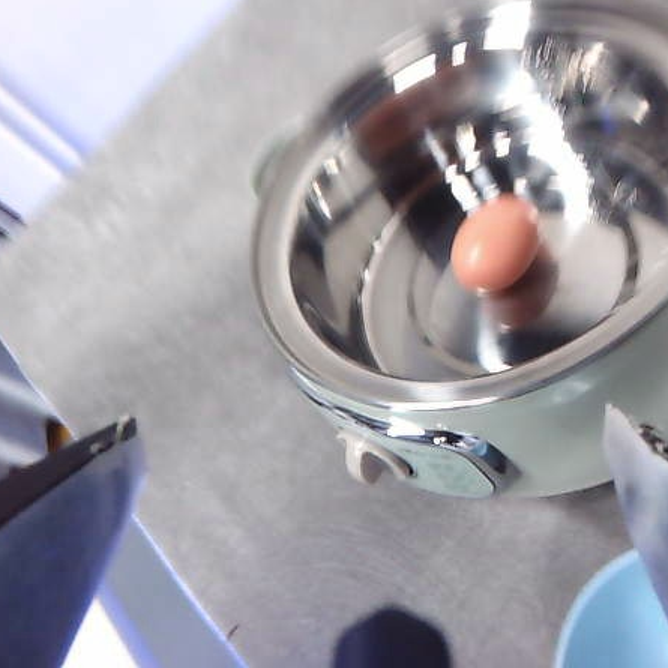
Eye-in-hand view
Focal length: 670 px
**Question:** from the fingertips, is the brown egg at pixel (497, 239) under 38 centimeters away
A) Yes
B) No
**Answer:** A

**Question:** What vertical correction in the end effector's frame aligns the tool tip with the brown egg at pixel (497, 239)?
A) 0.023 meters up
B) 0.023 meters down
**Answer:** B

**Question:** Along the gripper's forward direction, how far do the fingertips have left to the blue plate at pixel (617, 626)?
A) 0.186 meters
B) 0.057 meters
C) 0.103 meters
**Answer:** C

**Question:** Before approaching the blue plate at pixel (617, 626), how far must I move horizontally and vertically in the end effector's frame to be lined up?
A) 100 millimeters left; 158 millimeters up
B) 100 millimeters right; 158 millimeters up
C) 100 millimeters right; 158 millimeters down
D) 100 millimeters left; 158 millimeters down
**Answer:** C

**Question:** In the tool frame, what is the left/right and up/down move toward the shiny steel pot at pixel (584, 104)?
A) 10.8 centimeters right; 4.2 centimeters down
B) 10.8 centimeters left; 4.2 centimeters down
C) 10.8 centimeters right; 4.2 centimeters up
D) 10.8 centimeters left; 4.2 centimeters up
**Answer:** C

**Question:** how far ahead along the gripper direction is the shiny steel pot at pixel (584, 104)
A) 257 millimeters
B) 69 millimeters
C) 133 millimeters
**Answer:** A

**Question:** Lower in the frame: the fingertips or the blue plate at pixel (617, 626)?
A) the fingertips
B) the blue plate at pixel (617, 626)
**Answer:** B

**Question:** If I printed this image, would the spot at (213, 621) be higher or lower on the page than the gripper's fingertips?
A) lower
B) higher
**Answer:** A

